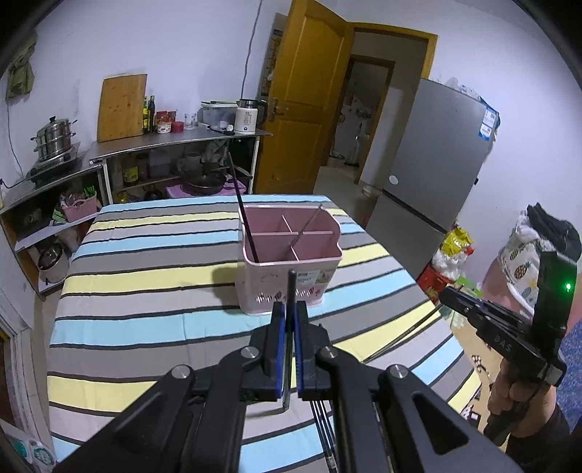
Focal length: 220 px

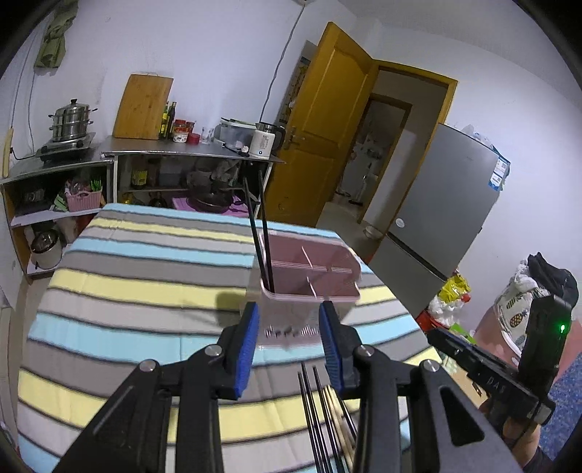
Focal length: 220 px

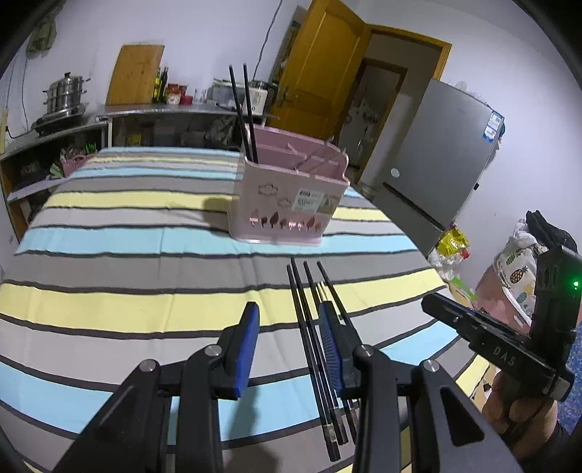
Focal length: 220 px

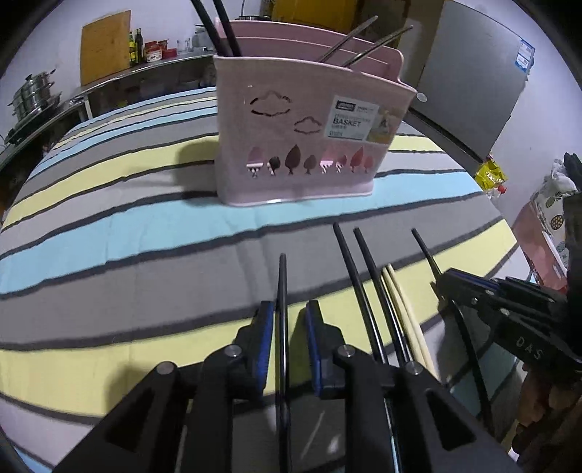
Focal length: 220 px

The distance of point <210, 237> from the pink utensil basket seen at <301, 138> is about 3.6 in.
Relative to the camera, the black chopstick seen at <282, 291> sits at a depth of 5.2 in.
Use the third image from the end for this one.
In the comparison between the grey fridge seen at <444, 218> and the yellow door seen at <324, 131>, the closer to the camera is the grey fridge.
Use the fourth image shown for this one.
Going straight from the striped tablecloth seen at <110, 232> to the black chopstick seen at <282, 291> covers 5.5 in.
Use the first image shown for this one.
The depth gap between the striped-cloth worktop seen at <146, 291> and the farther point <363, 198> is 96.7 in.
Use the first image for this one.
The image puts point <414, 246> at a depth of 47.4 in.
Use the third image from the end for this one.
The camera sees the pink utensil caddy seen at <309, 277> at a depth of 12.1 in.
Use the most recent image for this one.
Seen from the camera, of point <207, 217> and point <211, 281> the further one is point <207, 217>.
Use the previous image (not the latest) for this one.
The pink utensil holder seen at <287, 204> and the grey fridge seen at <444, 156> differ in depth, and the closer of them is the pink utensil holder.
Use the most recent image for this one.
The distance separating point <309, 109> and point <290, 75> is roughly 1.1 in.
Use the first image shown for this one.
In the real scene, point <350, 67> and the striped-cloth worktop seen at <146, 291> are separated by 150.0 in, point to point.
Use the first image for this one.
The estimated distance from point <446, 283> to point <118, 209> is 67.1 in.
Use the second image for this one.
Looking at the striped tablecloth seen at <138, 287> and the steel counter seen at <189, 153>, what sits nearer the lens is the striped tablecloth.
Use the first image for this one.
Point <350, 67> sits 98.2 in from the camera.
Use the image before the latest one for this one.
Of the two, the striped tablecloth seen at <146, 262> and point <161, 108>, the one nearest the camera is the striped tablecloth seen at <146, 262>.
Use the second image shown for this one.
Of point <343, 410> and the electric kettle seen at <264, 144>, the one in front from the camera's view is point <343, 410>.
